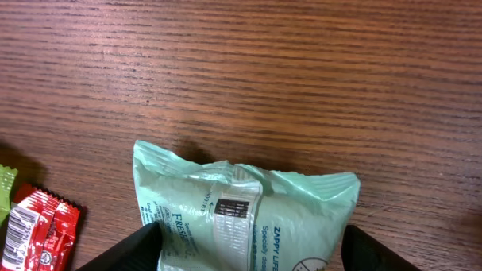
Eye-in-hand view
Q: Still short of the red packet at (32, 213) after the jaws advance 60 millimetres straight ahead?
Options: No | Yes
A: No
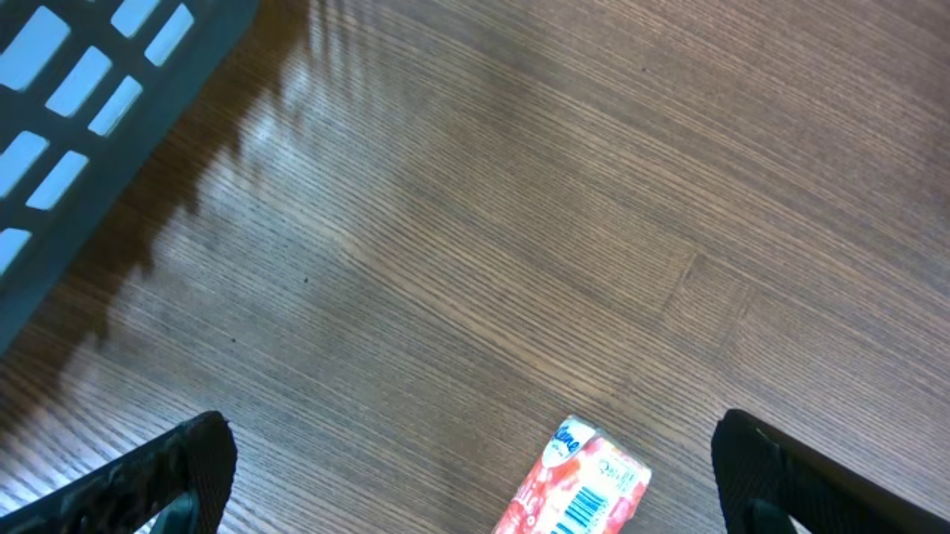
Q: Still short of the red packet after the jaws advance 96 millimetres straight ahead?
Options: Yes | No
A: No
